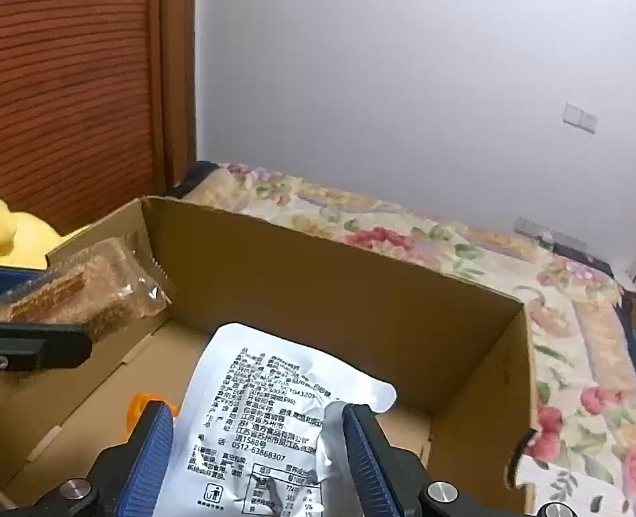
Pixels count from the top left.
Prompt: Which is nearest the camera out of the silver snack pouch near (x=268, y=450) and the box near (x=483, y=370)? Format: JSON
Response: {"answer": "silver snack pouch"}

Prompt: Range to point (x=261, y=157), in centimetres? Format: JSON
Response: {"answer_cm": 223.5}

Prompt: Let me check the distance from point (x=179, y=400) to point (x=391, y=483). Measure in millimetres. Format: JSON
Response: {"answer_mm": 257}

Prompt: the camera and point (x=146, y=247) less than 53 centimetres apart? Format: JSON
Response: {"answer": true}

